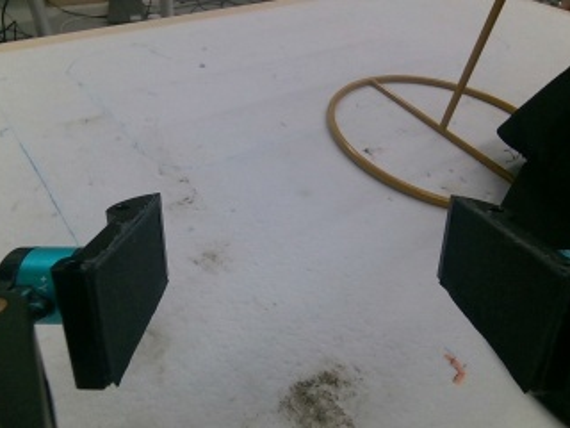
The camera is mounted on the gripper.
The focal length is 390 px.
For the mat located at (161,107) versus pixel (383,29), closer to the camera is the mat located at (161,107).
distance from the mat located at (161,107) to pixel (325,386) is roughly 217 millimeters
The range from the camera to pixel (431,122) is 289 millimeters.
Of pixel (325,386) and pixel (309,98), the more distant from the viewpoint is pixel (309,98).
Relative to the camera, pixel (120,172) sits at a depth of 218 millimeters.
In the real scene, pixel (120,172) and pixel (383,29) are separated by 365 millimeters, point to point.
